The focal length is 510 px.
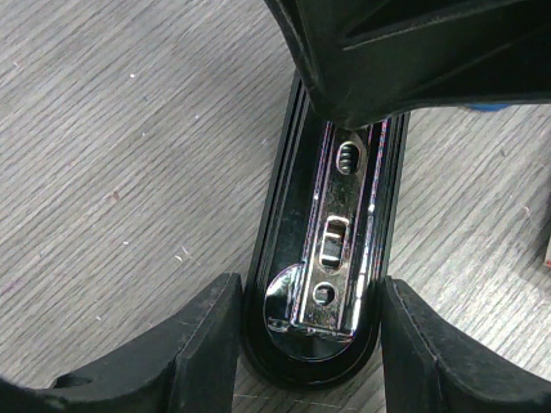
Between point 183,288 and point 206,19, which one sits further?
point 206,19

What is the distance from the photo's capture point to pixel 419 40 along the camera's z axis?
9.1cm

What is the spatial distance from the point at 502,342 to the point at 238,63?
0.411ft

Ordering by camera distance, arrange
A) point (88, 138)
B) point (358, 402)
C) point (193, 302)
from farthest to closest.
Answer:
point (88, 138) > point (358, 402) > point (193, 302)

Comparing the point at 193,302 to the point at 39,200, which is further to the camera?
the point at 39,200

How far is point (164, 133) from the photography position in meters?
0.167

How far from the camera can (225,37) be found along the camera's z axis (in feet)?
0.579

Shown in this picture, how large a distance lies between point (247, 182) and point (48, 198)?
0.203ft

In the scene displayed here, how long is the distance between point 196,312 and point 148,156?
71 mm

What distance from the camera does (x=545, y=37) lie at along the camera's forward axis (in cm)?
7.8

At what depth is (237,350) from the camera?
142 millimetres

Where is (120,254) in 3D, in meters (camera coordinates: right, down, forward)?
(-0.047, 0.015, 0.157)

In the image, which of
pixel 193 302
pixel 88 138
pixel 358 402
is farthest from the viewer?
pixel 88 138

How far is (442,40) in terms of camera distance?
8.9cm

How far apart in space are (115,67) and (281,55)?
0.055 meters

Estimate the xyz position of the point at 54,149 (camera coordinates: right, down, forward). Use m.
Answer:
(-0.070, -0.018, 0.166)

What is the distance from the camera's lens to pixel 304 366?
0.134 m

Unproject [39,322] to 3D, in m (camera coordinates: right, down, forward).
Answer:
(-0.070, 0.034, 0.152)

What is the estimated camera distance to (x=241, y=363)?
0.488ft

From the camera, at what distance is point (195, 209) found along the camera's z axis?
0.161 m

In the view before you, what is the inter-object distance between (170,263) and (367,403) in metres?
0.073

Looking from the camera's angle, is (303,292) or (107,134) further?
(107,134)
